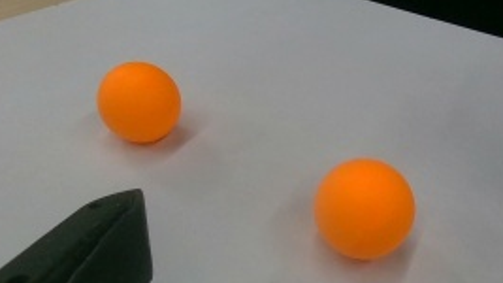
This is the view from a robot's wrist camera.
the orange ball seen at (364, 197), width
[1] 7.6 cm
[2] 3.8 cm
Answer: 2
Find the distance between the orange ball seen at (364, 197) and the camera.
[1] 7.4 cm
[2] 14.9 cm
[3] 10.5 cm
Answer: 2
